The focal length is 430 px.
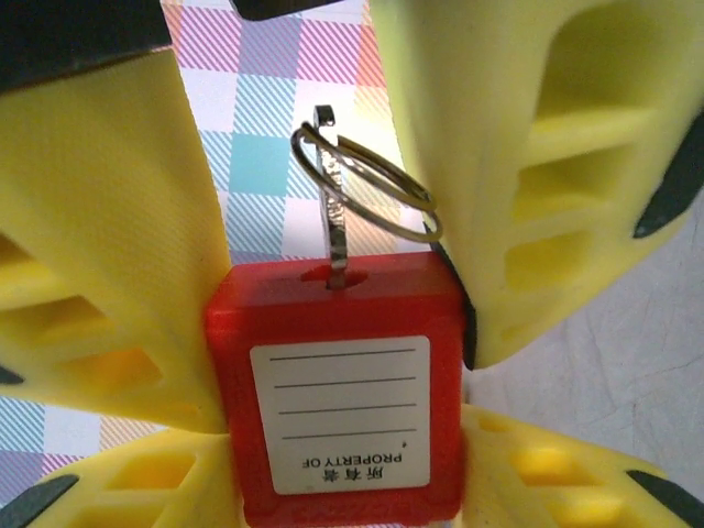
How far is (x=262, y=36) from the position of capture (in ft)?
2.090

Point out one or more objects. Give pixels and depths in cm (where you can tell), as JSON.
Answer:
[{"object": "wire ring", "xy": [380, 187]}, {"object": "key", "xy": [338, 219], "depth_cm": 7.0}]

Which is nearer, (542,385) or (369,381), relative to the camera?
(369,381)

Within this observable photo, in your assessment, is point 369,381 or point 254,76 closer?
point 369,381

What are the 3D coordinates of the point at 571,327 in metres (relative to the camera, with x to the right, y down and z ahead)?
(0.158, 0.043, 0.302)

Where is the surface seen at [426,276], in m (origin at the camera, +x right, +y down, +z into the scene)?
(0.013, 0.002, 0.068)

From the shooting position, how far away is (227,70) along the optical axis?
0.640 m

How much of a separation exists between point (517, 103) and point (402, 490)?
0.062m

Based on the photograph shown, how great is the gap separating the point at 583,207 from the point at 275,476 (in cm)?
6.0

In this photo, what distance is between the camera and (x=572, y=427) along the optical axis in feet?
0.944

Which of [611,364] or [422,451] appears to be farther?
[611,364]

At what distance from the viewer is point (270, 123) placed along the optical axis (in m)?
0.646

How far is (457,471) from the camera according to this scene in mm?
71

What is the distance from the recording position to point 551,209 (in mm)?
48

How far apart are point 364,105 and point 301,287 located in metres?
0.626

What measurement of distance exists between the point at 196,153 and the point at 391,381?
0.168ft

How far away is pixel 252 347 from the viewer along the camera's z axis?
63 mm

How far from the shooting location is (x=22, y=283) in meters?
0.040
